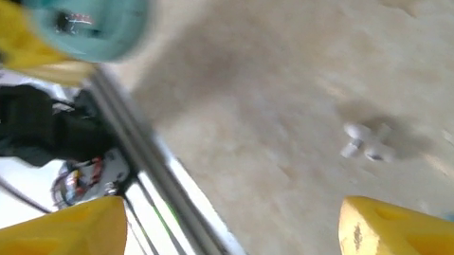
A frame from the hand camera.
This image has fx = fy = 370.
Input: What horizontal direction, left or right, takes the small white earbud located at (365, 137) to the open teal case located at (88, 11) in this picture?
Output: left
Input: Against the small white earbud located at (365, 137), is the open teal case located at (88, 11) down or up in the picture?
Output: up
Input: If the robot picked up the open teal case located at (88, 11) and set it down at the small white earbud located at (365, 137), would the object move farther from the camera or closer to the camera?
Output: farther
